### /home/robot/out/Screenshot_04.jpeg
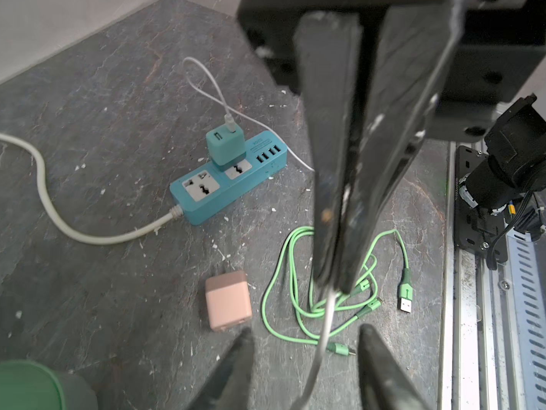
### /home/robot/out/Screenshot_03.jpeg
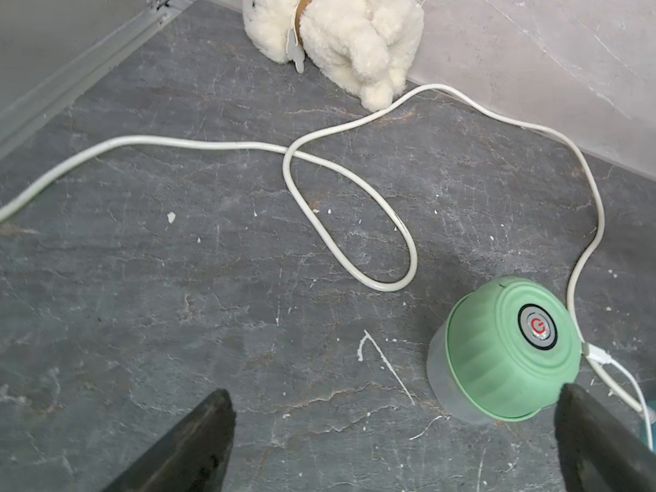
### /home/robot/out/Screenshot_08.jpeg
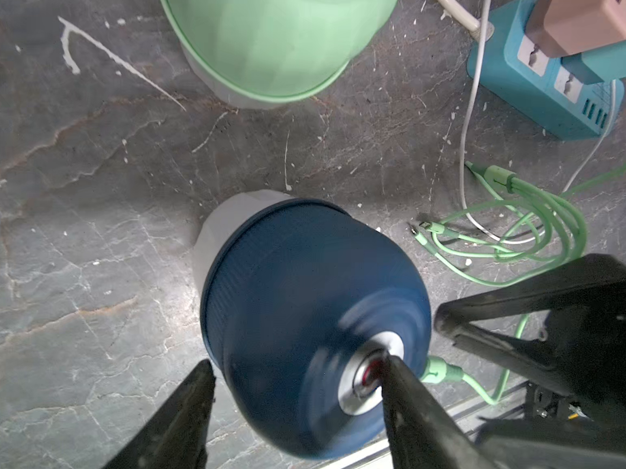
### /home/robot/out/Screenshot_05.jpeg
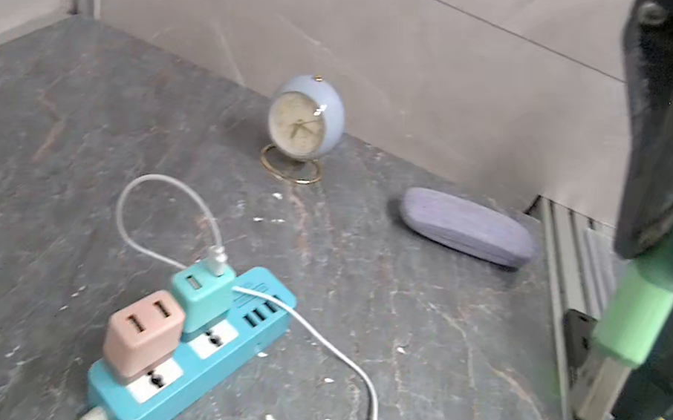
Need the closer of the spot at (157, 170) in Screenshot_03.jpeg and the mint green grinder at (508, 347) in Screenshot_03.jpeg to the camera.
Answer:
Of the spot at (157, 170) in Screenshot_03.jpeg and the mint green grinder at (508, 347) in Screenshot_03.jpeg, nearest the camera position is the mint green grinder at (508, 347) in Screenshot_03.jpeg.
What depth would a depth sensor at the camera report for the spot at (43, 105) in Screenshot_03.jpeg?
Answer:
Along the camera's viewing axis, the spot at (43, 105) in Screenshot_03.jpeg is 0.450 m out.
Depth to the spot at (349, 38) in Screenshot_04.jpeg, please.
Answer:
The depth of the spot at (349, 38) in Screenshot_04.jpeg is 0.066 m.
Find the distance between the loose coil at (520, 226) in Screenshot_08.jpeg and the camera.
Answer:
The depth of the loose coil at (520, 226) in Screenshot_08.jpeg is 0.292 m.
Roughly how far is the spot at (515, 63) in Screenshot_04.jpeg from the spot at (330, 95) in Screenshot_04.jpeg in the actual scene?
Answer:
The distance from the spot at (515, 63) in Screenshot_04.jpeg to the spot at (330, 95) in Screenshot_04.jpeg is 0.062 m.
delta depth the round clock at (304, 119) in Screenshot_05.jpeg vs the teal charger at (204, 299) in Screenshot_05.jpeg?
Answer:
Relative to the teal charger at (204, 299) in Screenshot_05.jpeg, the round clock at (304, 119) in Screenshot_05.jpeg is further back by 0.233 m.
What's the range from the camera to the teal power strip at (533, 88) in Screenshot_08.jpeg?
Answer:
The z-distance from the camera to the teal power strip at (533, 88) in Screenshot_08.jpeg is 0.226 m.
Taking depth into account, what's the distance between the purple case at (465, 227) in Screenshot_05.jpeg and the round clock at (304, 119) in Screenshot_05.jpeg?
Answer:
distance from the purple case at (465, 227) in Screenshot_05.jpeg to the round clock at (304, 119) in Screenshot_05.jpeg is roughly 0.212 m
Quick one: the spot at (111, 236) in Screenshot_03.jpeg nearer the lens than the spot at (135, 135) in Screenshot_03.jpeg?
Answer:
yes
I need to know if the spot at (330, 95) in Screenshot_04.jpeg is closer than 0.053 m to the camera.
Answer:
no
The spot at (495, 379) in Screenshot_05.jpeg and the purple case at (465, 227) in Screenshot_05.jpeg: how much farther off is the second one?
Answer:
Compared with the spot at (495, 379) in Screenshot_05.jpeg, the purple case at (465, 227) in Screenshot_05.jpeg is farther from the lens by 0.109 m.
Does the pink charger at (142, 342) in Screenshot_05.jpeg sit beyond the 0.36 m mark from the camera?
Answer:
no
